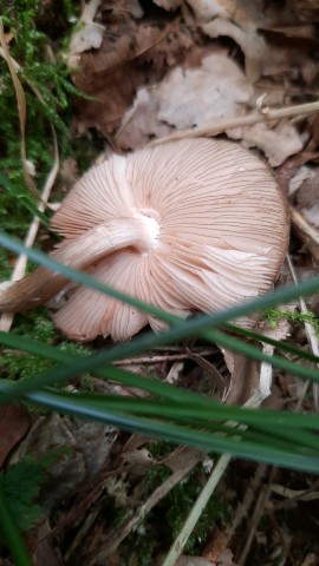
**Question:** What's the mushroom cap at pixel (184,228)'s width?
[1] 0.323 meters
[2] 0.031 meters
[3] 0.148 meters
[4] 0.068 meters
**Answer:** [4] 0.068 meters

